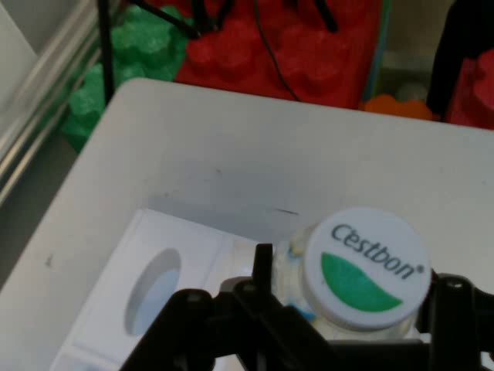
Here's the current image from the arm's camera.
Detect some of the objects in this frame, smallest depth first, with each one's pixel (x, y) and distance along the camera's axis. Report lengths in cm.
1. white box: [158, 255]; 46.3 cm
2. red toy block: [472, 103]; 74.6 cm
3. red toy block: [322, 66]; 74.9 cm
4. green toy block: [146, 45]; 83.0 cm

